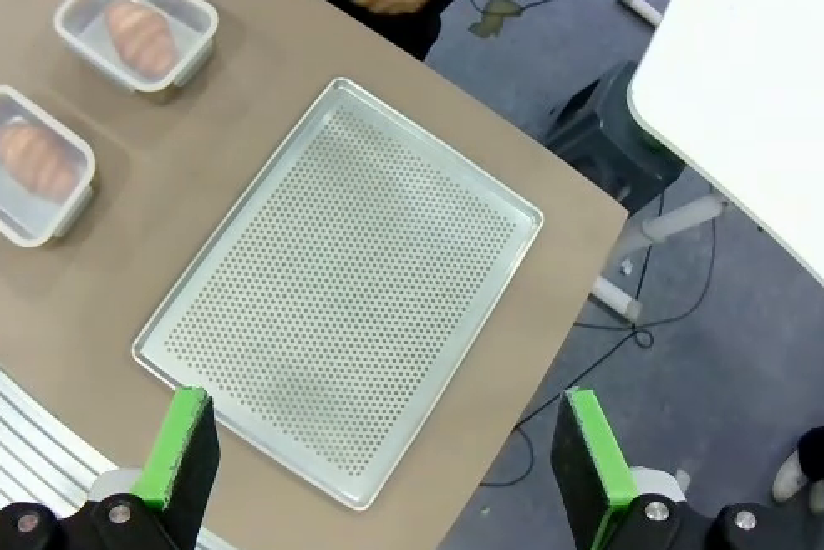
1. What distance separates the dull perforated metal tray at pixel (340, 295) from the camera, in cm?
66.4 centimeters
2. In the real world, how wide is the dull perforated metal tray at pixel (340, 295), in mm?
307 millimeters
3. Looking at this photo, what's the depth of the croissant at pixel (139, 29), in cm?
65.6 centimeters
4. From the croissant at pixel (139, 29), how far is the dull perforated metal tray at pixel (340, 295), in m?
0.396 meters
